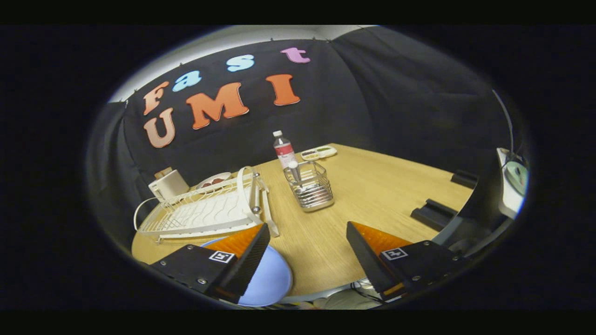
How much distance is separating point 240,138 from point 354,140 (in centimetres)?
69.7

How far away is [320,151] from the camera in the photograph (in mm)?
695

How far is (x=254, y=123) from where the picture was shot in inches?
29.48

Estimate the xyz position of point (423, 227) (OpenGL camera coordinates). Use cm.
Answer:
(19.8, -10.1, -17.3)

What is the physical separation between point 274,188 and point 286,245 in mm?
262

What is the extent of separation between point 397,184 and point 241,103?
31.72 inches

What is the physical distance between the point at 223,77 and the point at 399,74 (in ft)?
3.218

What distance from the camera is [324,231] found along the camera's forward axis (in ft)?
0.806

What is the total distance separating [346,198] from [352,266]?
18.5cm

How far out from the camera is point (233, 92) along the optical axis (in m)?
0.649

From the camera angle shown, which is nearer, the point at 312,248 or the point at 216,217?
the point at 312,248

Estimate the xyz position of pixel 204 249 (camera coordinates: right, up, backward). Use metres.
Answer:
(-0.066, -0.059, -0.076)

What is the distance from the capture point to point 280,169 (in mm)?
652

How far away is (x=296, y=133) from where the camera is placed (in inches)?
32.75

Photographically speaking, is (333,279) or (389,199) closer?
(333,279)

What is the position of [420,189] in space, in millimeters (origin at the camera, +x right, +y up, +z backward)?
(263, -41, -263)

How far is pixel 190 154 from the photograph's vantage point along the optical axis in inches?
27.25

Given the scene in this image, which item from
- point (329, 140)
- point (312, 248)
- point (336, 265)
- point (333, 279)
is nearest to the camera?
point (333, 279)

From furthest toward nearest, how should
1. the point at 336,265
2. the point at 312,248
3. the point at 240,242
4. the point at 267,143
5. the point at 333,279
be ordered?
the point at 267,143 > the point at 312,248 > the point at 336,265 > the point at 333,279 > the point at 240,242

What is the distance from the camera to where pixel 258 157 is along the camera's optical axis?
0.819 meters

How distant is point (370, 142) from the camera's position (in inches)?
38.12

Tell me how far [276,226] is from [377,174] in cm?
30.1

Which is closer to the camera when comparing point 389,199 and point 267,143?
point 389,199
